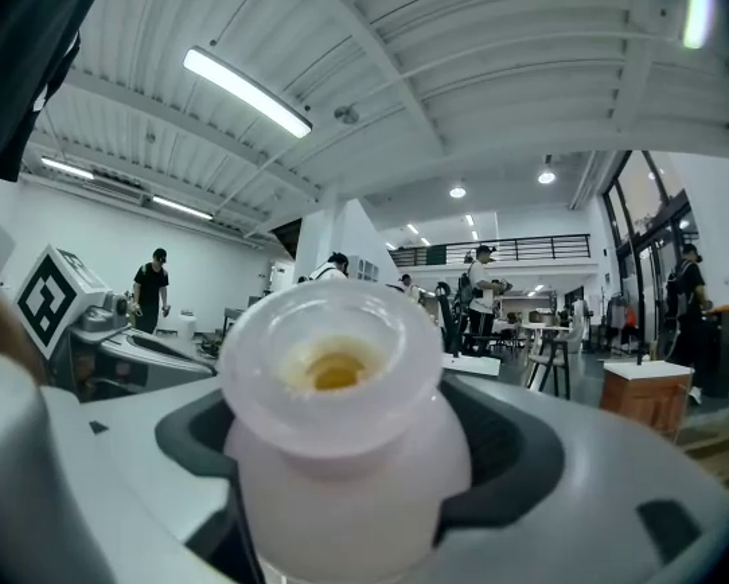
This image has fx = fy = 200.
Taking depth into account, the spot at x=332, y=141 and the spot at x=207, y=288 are 4.65 m apart.
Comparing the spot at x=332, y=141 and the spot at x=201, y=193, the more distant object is the spot at x=201, y=193.
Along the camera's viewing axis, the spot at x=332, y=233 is 2.57 m out.
